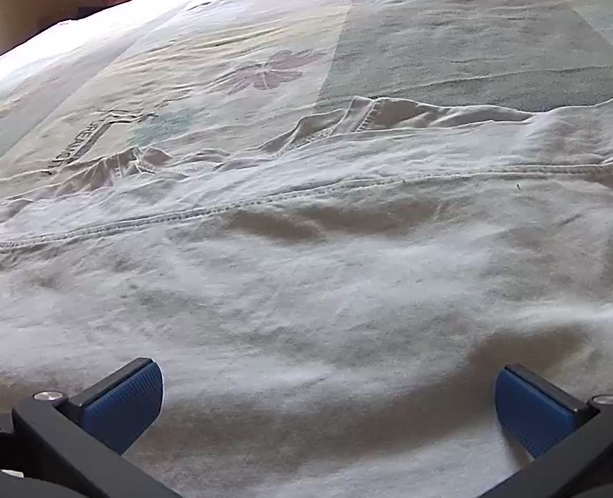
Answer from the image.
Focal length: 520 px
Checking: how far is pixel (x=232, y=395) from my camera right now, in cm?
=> It's 17 cm away.
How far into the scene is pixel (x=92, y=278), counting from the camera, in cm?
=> 25 cm, roughly.
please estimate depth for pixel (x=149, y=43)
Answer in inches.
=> The camera is 27 in from pixel (x=149, y=43).
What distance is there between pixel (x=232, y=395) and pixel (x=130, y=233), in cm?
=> Looks like 14 cm.
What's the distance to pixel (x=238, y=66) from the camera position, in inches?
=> Estimated at 20 in.
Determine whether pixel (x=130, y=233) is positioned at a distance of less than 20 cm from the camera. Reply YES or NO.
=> NO
